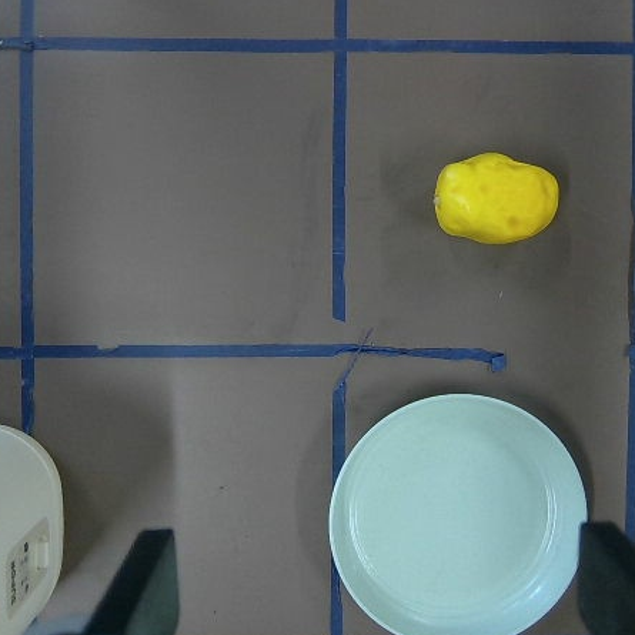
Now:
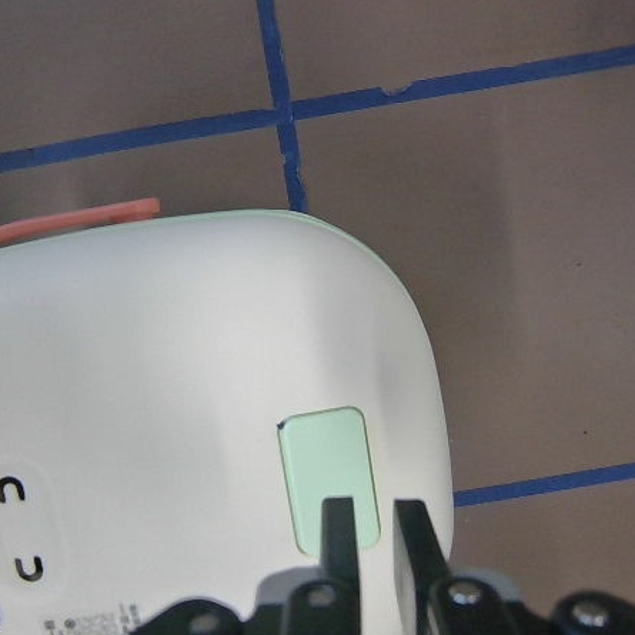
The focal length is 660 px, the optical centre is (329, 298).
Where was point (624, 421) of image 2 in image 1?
[244, 608]
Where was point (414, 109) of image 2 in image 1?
[118, 363]
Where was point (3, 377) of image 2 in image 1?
out of view
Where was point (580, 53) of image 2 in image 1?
[236, 344]
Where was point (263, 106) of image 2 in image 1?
[13, 345]
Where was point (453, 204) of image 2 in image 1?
[136, 432]
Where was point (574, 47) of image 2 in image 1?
[233, 340]
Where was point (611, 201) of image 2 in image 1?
[248, 447]
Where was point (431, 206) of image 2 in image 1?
[121, 431]
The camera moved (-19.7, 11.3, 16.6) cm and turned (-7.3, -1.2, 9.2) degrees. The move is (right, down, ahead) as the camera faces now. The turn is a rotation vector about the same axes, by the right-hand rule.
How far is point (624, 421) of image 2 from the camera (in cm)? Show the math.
Match in image 1: (244, 608)
Lens distortion: small
Without the rotation = (244, 608) rotated by (7.3, 1.2, -9.2) degrees = (303, 518)
Shift in x = 303 - 624 = -321 px
Pixels from centre = 303 - 329 = -26 px
Depth = (focal length * move right - pixels from centre * move ahead) / shift = (660 * (-19.7) - (-26) * 16.6) / (-321) = (-13002 - (-431.6)) / (-321) = -12570.4 / (-321) = 39.2 cm
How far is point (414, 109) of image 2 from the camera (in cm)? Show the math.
Match in image 1: (118, 363)
Lens distortion: small
Without the rotation = (118, 363) rotated by (7.3, 1.2, -9.2) degrees = (141, 310)
Shift in x = 141 - 414 = -273 px
Pixels from centre = 141 - 329 = -188 px
Depth = (focal length * move right - pixels from centre * move ahead) / shift = (660 * (-19.7) - (-188) * 16.6) / (-273) = (-13002 - (-3120.8)) / (-273) = -9881.2 / (-273) = 36.2 cm
